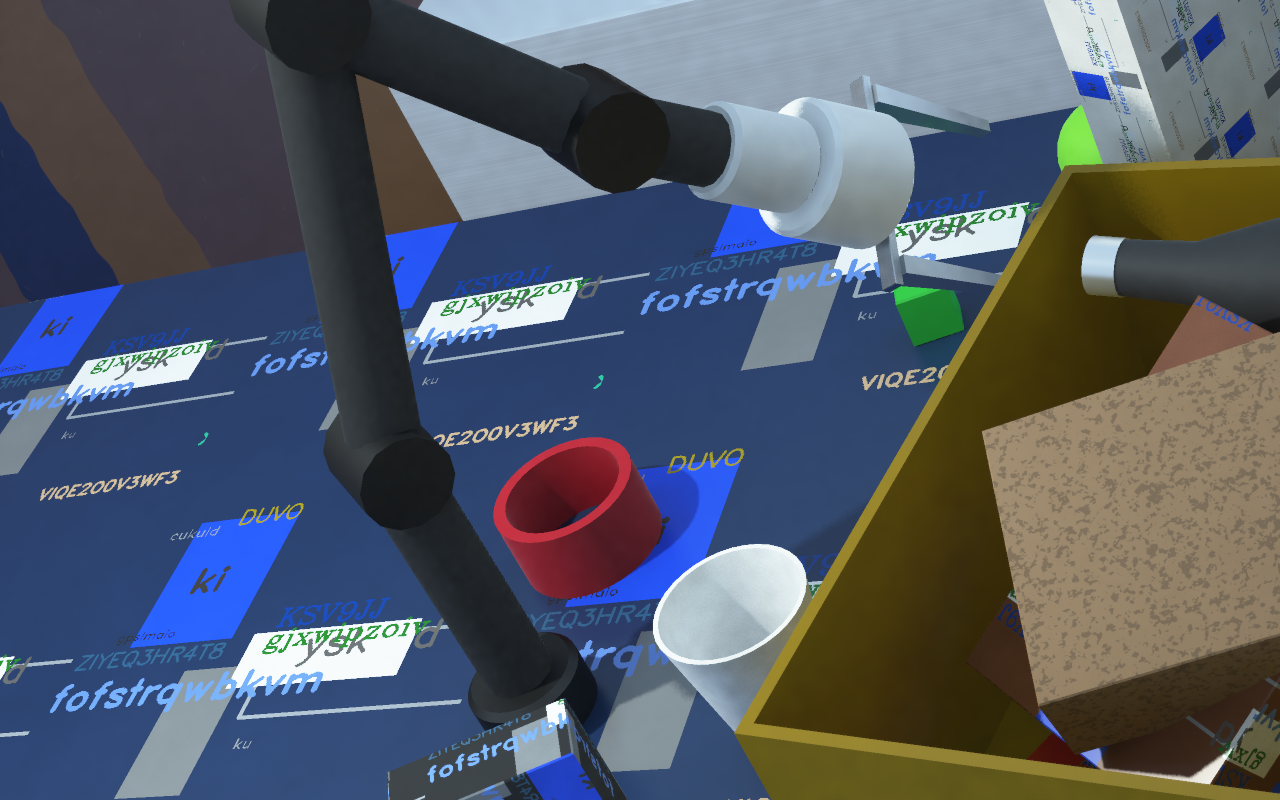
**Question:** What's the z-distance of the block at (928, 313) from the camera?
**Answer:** 1.5 m.

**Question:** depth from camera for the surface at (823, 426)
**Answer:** That's 1.5 m.

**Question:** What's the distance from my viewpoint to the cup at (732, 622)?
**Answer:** Estimated at 1.3 m.

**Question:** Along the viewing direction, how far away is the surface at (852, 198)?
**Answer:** It's roughly 1.3 m from the lens.

